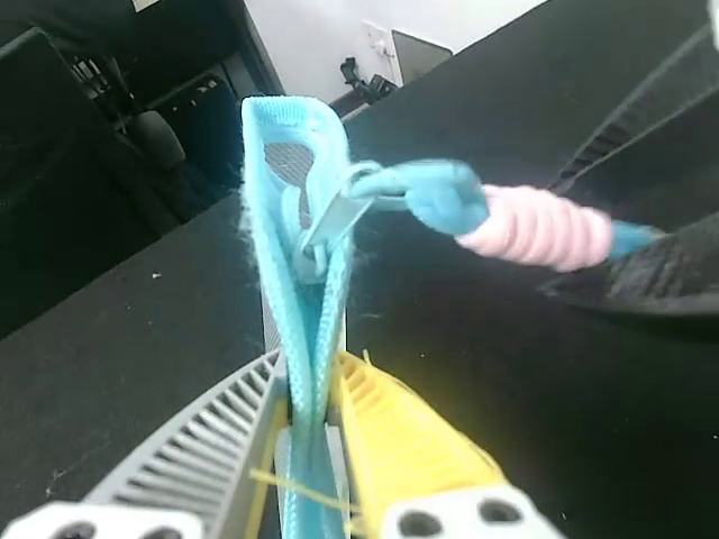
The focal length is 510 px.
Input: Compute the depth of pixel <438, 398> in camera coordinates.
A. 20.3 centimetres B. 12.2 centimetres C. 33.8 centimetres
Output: C. 33.8 centimetres
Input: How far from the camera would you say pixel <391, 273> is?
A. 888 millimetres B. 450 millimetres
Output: B. 450 millimetres
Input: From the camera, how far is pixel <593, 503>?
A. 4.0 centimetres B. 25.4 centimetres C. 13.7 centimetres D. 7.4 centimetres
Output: B. 25.4 centimetres
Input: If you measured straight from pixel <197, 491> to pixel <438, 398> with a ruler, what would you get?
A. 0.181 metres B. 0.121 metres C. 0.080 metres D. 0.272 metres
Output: D. 0.272 metres
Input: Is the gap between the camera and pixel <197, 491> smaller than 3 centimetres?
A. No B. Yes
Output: A. No
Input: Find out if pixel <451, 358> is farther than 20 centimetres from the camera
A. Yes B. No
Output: A. Yes
